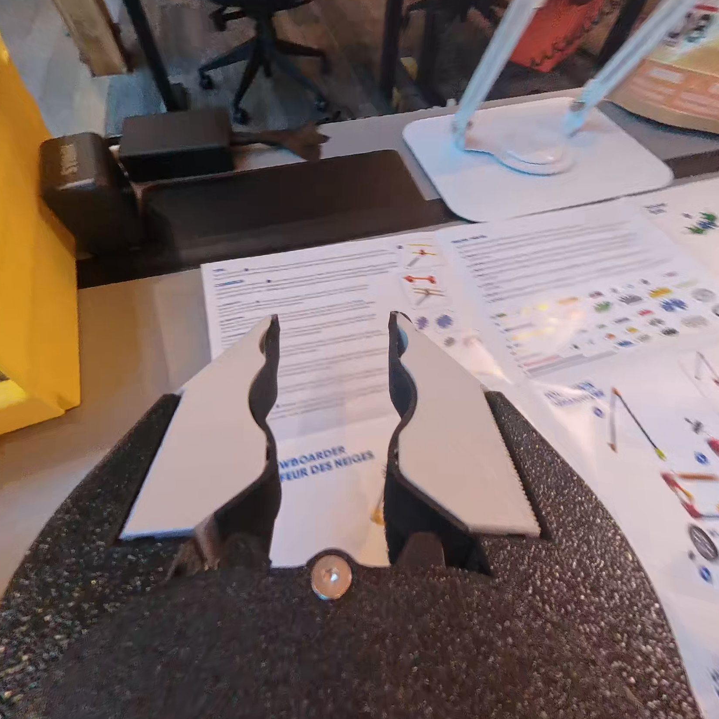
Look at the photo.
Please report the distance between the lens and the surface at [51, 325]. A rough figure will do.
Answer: 20 cm
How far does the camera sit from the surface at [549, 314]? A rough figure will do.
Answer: 27 cm
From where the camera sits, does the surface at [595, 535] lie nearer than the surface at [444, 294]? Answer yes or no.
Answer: yes
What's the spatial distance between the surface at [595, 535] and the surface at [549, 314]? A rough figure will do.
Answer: 23 cm
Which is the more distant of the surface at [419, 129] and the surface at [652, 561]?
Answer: the surface at [419, 129]
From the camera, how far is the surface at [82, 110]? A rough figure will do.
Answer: 157 cm
